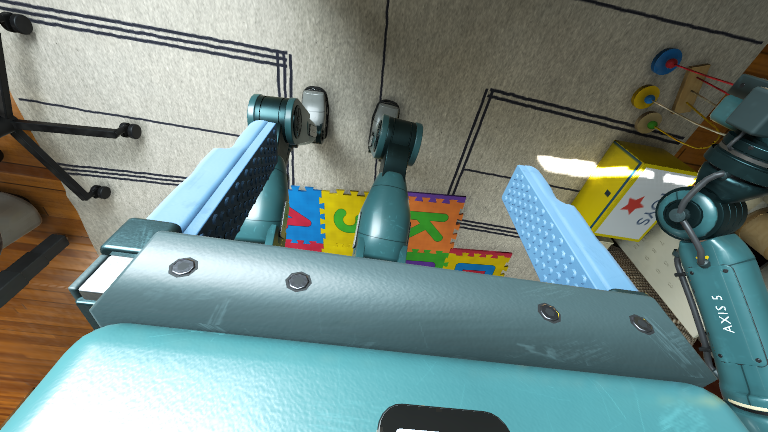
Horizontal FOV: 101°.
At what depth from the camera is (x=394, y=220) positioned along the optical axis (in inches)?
25.49

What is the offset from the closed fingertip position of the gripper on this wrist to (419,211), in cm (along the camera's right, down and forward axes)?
(15.4, 0.5, 128.9)

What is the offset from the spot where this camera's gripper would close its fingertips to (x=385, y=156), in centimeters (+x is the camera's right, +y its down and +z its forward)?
(-0.3, -10.6, 54.9)

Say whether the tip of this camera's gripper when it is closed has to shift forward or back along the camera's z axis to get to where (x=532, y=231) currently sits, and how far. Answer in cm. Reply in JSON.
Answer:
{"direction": "back", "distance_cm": 2.2}

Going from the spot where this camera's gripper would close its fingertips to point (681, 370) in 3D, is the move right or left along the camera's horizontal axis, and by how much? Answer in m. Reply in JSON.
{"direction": "right", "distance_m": 0.049}

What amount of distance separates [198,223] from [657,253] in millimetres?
1604

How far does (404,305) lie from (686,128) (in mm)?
1629

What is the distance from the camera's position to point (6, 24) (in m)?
0.957

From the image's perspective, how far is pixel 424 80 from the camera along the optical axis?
109.4cm

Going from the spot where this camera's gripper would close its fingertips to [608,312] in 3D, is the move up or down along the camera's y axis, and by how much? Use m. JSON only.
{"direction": "down", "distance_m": 0.046}

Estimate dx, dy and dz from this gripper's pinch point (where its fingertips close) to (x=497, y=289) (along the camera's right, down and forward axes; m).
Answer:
(0.018, 0.041, -0.083)

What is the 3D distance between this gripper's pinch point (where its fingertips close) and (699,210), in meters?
0.381

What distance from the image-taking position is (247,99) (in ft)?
3.768

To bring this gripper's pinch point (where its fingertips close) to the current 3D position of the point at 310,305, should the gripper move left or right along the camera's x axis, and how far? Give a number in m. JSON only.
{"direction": "left", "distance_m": 0.019}

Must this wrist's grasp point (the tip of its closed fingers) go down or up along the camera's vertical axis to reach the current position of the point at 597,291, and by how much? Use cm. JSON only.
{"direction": "down", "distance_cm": 4.2}

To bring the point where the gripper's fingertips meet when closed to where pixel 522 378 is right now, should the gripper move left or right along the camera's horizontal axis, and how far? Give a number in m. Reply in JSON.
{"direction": "right", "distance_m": 0.016}

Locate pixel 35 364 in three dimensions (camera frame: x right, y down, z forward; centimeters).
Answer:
(-267.4, 113.9, 244.3)

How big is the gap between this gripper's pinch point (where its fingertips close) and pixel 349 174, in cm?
120.5

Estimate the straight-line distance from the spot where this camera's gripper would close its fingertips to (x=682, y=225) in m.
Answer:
0.381

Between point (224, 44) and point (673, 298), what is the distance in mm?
1788
